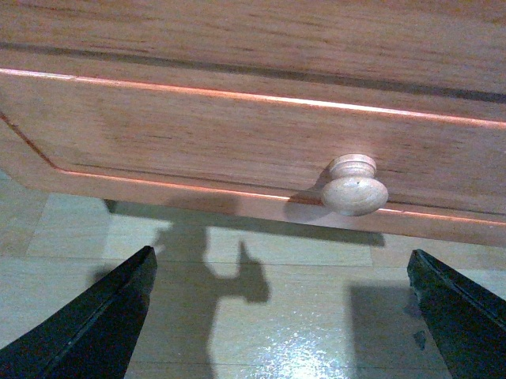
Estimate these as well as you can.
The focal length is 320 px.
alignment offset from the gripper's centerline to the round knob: right: 3 cm, up: 1 cm
